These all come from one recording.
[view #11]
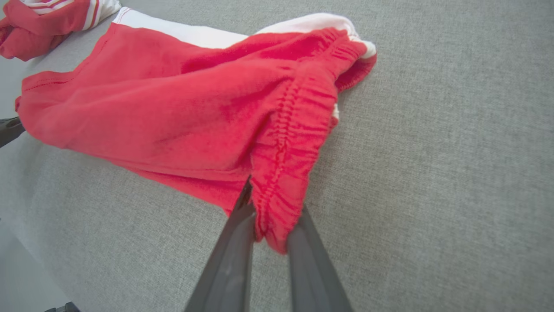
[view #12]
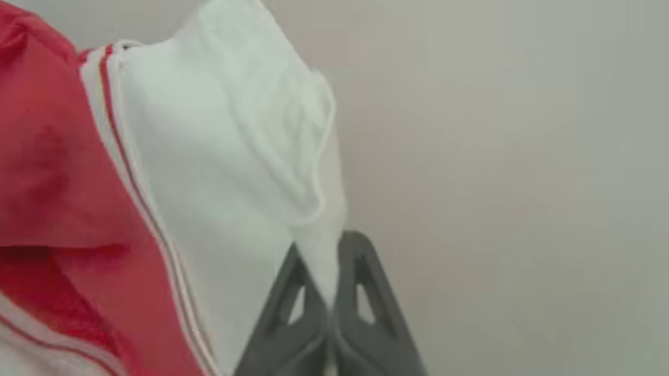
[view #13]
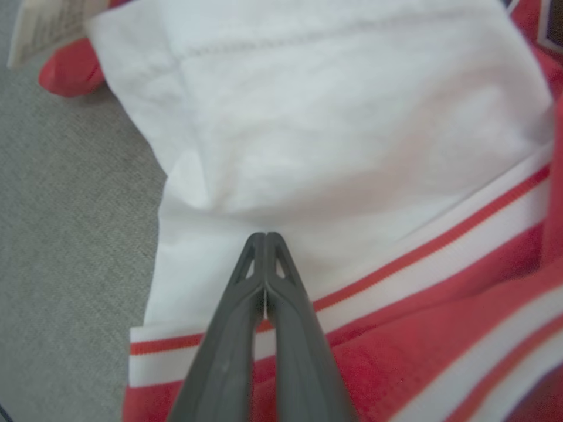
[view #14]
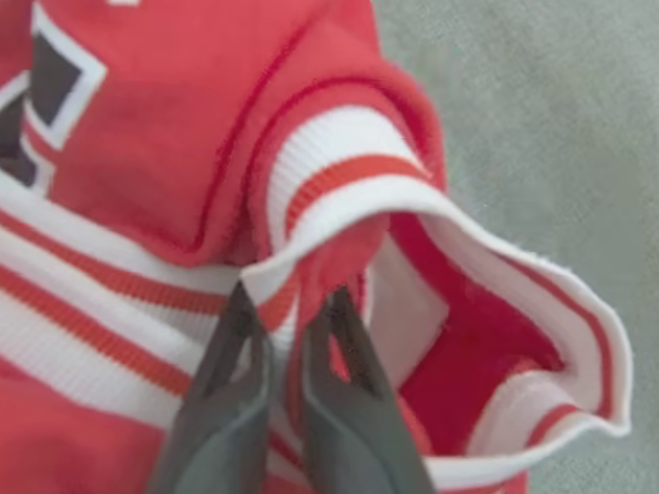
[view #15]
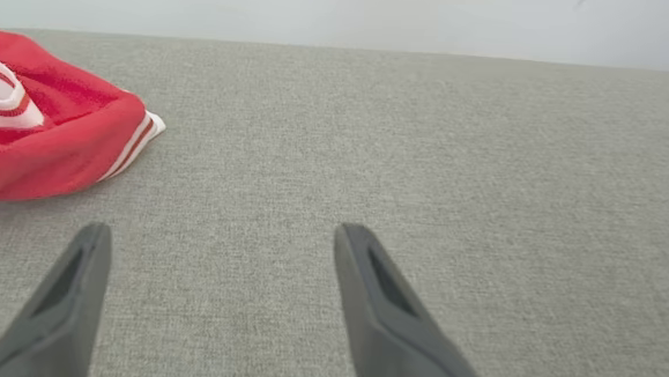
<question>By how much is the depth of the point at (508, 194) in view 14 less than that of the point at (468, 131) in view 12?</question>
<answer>72 mm</answer>
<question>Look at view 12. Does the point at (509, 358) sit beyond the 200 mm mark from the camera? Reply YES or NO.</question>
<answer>YES</answer>
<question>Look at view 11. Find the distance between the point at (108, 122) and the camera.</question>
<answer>125 mm</answer>
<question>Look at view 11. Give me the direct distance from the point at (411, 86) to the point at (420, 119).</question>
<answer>23 mm</answer>
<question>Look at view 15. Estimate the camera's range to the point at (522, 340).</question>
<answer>205 mm</answer>
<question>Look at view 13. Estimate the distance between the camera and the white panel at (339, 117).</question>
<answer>69 mm</answer>
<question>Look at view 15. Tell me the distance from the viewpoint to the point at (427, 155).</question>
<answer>280 mm</answer>
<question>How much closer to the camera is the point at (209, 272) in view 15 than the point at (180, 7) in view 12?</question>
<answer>201 mm</answer>
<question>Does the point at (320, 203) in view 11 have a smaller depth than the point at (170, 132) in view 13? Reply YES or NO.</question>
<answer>NO</answer>
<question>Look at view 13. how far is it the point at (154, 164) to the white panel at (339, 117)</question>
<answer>76 mm</answer>
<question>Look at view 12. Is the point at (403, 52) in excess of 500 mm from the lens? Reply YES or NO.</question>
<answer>NO</answer>
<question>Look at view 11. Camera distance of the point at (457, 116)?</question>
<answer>111 mm</answer>
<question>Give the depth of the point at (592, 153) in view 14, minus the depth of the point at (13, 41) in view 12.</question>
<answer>93 mm</answer>
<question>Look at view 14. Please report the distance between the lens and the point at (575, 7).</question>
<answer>307 mm</answer>
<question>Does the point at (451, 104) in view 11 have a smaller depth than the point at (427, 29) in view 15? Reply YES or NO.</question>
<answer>YES</answer>
